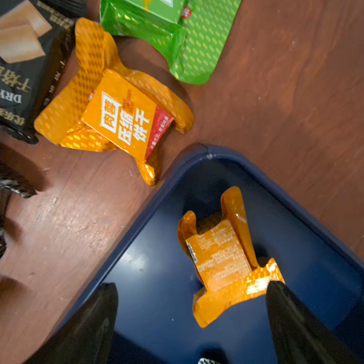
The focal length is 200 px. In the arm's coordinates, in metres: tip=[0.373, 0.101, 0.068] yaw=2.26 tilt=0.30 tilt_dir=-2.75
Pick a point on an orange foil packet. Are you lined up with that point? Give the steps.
Orange foil packet: at (222, 262)
Where the gripper would land: (191, 256)
Gap right in the picture: about 0.020 m
Gap up in the picture: about -0.005 m
Picture right, in the arm's axes = (cos(yaw), sin(yaw)) = (cos(2.26), sin(2.26)) = (-0.636, 0.772)
Picture up, in the arm's axes = (-sin(yaw), cos(yaw)) = (-0.772, -0.636)
Move = gap right * picture right + gap up * picture up = 0.020 * (-0.636, 0.772) + (-0.005) * (-0.772, -0.636) = (-0.009, 0.019) m
Goal = tip + move = (0.373, 0.101) + (-0.009, 0.019) = (0.364, 0.120) m
Length of the move = sqrt((-0.009)^2 + 0.019^2) = 0.021 m
Lined up (within 0.02 m)? 0.021 >= 0.02, so no
